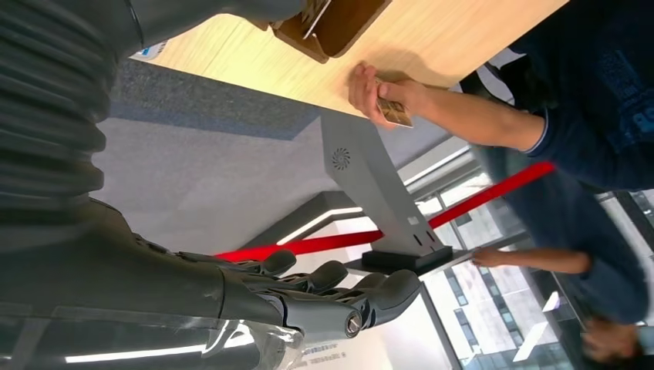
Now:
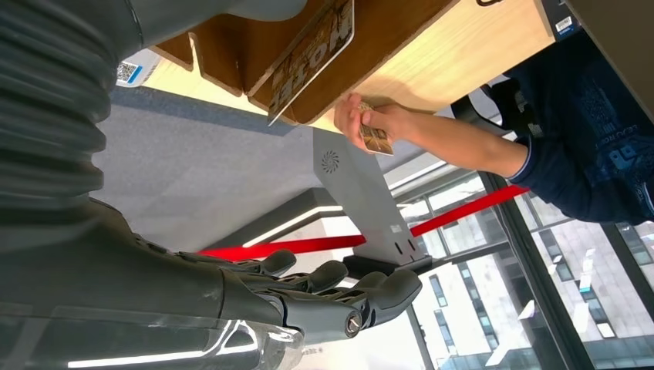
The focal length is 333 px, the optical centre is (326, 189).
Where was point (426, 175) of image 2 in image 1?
[436, 170]
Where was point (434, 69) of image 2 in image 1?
[448, 36]
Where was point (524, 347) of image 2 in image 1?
[550, 341]
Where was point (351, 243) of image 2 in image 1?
[368, 239]
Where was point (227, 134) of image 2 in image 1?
[235, 142]
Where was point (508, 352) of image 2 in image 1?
[534, 348]
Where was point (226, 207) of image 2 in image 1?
[238, 217]
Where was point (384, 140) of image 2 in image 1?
[402, 113]
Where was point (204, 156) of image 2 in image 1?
[215, 166]
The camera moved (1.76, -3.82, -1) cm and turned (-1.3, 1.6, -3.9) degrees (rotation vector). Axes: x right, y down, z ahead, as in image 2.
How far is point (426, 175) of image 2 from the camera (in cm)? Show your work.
Same point in image 1: (436, 170)
Lens distortion: small
Without the rotation = (436, 170) rotated by (1.3, -1.6, 3.9) degrees = (427, 170)
Parallax in y = 170 − 175 = -5 px, too small to triangulate
Estimated depth ≈ 411.9 cm
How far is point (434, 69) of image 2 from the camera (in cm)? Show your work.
Same point in image 1: (448, 36)
Lens distortion: small
Without the rotation = (448, 36) rotated by (1.3, -1.6, 3.9) degrees = (449, 37)
Parallax in y = 37 − 69 = -32 px
Pixels from centre = 37 − 189 = -152 px
Depth = (focal length × move down − pixels from centre × move ahead) / parallax = (333 × (-3.82) − (-152) × (-1)) / (-32) = (-1272.06 − 152) / (-32) = -1424.06 / (-32) = 44.5 cm
